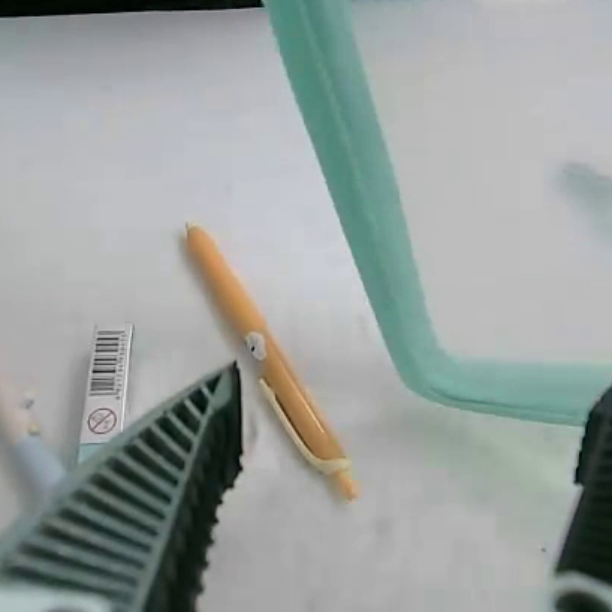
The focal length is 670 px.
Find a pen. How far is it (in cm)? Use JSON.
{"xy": [298, 410], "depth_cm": 25.1}
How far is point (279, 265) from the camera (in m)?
0.29
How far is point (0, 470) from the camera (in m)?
0.24
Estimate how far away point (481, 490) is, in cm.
23.8
